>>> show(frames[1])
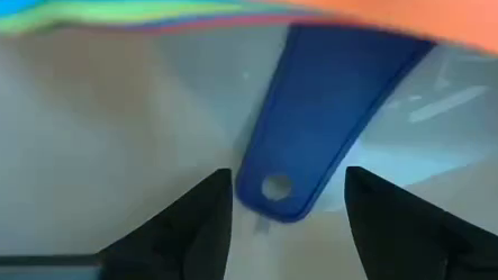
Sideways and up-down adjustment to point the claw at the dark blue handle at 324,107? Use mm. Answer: right by 13 and up by 18
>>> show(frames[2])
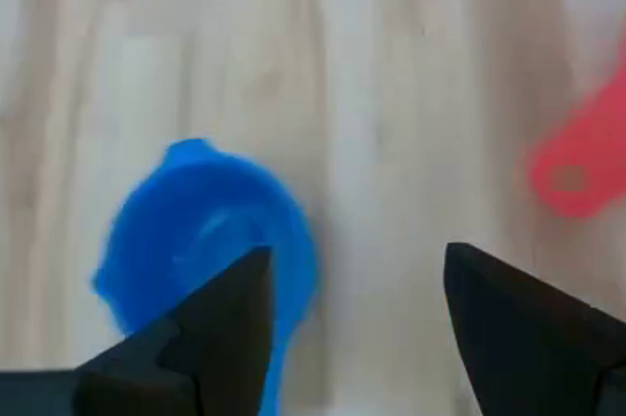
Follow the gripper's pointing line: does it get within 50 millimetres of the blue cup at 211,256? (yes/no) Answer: no
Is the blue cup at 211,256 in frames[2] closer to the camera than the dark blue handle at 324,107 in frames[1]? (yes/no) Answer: no
